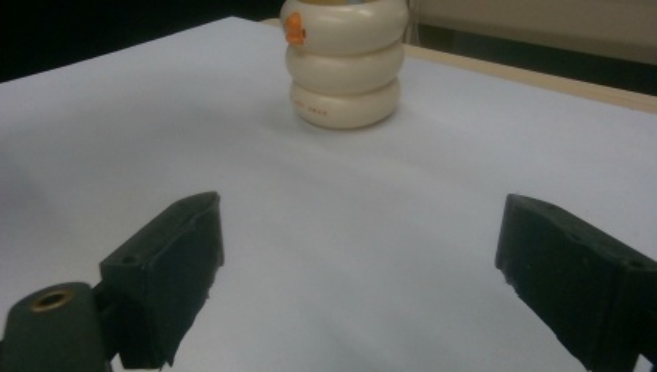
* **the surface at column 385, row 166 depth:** 26.1 centimeters
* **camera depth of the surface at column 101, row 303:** 6.3 centimeters
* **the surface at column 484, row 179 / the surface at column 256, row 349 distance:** 19.0 centimeters
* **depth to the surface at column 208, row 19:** 66.8 centimeters
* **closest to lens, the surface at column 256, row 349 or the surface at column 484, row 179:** The surface at column 256, row 349
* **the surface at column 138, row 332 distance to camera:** 6.3 centimeters
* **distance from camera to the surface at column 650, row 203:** 22.1 centimeters
